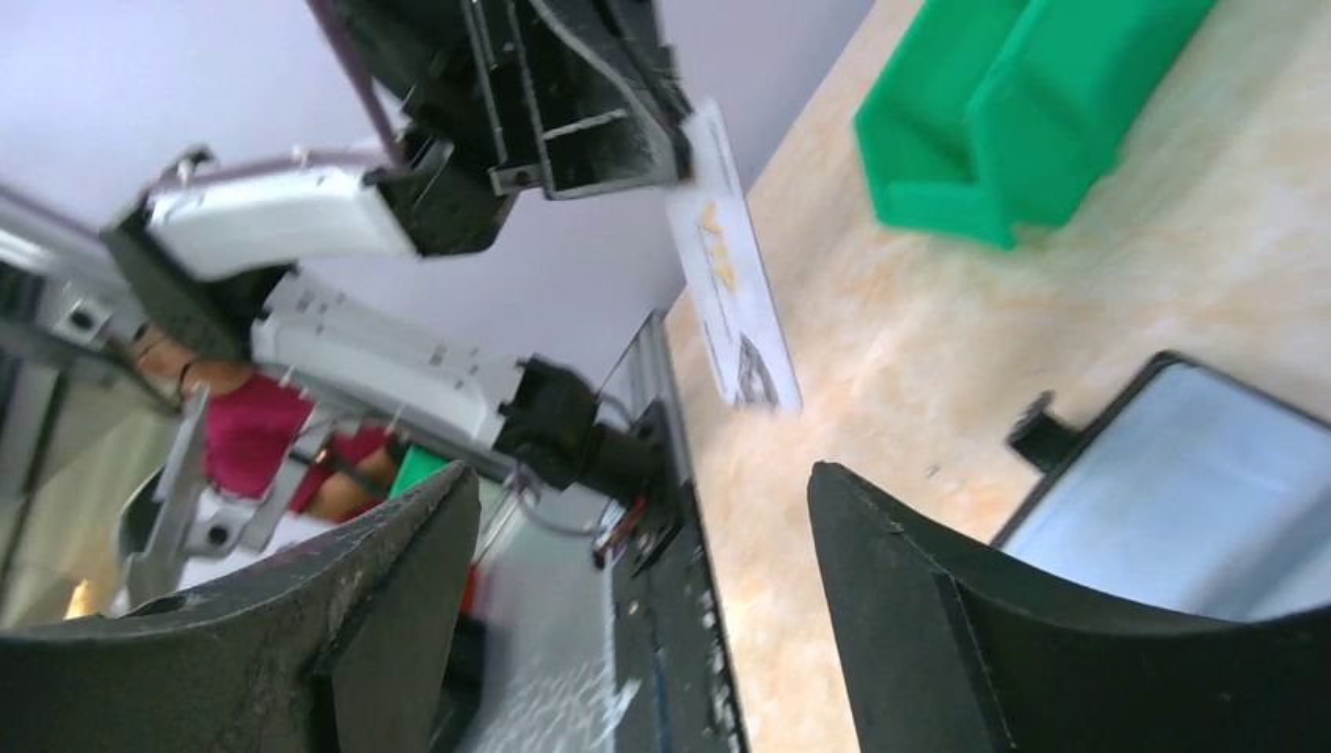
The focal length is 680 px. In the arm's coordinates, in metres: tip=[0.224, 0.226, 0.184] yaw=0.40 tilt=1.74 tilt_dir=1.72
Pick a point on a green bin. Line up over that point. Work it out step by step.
Green bin: pixel (1019, 79)
Spot straight below the gripper: (1125, 723)
Offset right in the image ≈ 0.131 m, ignoring height (the point only appears left of the landing spot because of the viewpoint)
Offset up in the image ≈ 0.189 m
Image right, in the arm's axes = (cos(yaw), sin(yaw)) = (cos(0.40), sin(0.40)) = (0.921, 0.389)
Image up, in the arm's axes = (-sin(yaw), cos(yaw)) = (-0.389, 0.921)
Move = offset right × image right + offset up × image up = 0.131 × (0.921, 0.389) + 0.189 × (-0.389, 0.921) = (0.047, 0.225) m
Goal = tip + move = (0.224, 0.226) + (0.047, 0.225) = (0.271, 0.451) m
Distance to move = √(0.047² + 0.225²) = 0.230 m
Lined up already (within 0.02 m)? 0.230 ≥ 0.02, so no
